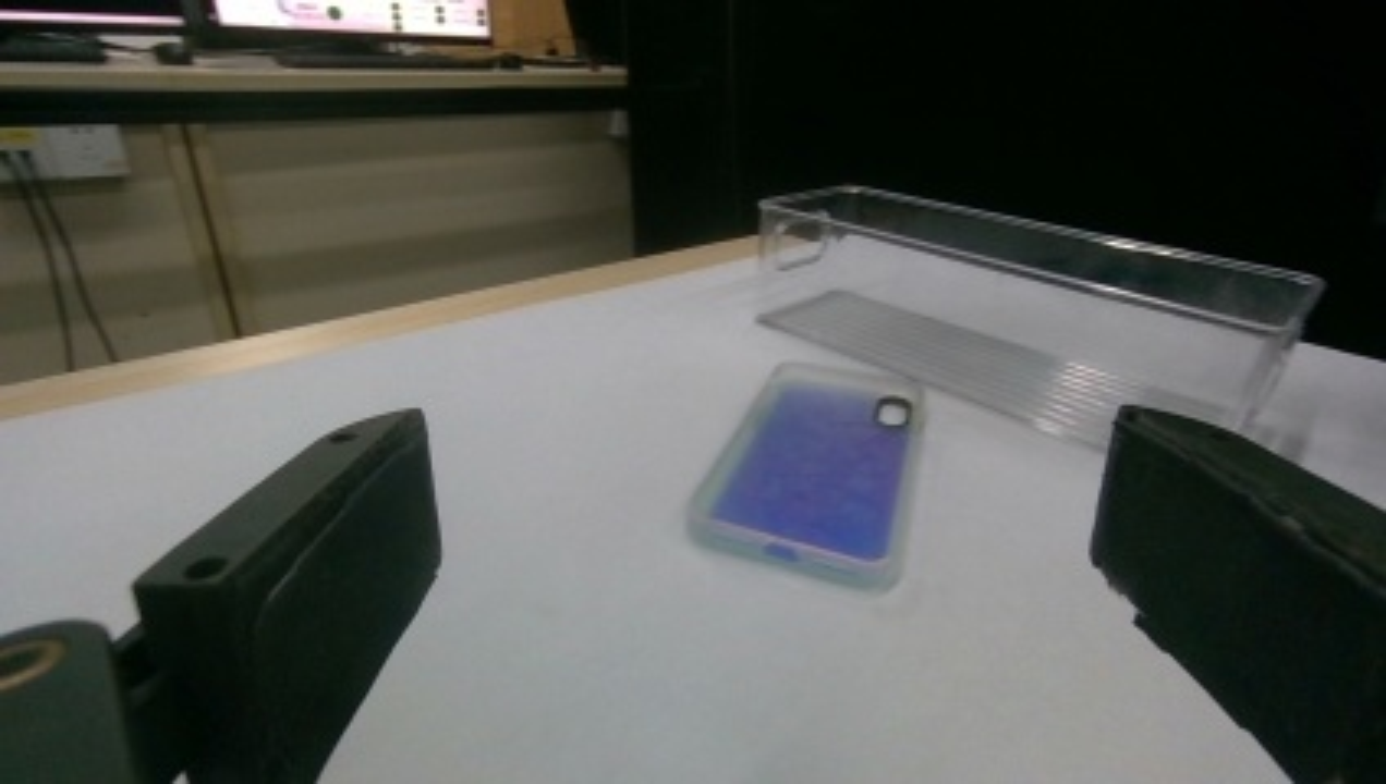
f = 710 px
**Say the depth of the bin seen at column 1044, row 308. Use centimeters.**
32.3 centimeters

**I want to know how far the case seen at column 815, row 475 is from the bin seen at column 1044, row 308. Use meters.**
0.137 meters

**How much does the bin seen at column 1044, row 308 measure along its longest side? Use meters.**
0.245 meters

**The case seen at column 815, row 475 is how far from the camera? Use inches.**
11.3 inches

